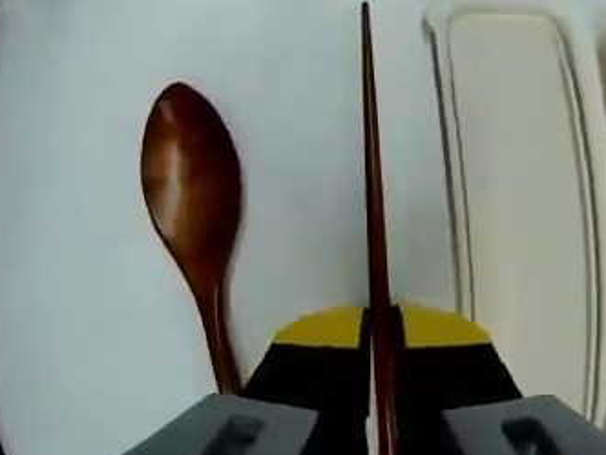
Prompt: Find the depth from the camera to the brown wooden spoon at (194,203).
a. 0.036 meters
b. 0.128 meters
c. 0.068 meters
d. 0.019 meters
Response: b

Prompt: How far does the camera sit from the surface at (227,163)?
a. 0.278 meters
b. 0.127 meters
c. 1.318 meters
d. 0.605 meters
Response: b

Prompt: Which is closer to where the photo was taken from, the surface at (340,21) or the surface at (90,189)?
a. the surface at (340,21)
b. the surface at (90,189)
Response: a

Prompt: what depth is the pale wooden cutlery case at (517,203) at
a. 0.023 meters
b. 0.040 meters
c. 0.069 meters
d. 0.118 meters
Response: d

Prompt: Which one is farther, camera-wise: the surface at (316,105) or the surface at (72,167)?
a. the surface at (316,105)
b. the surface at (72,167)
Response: b

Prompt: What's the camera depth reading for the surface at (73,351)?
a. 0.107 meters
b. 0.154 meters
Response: b

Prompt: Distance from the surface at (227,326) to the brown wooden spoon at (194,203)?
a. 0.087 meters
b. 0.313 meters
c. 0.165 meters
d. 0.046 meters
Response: d

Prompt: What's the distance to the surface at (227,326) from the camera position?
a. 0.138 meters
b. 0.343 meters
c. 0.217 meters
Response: a

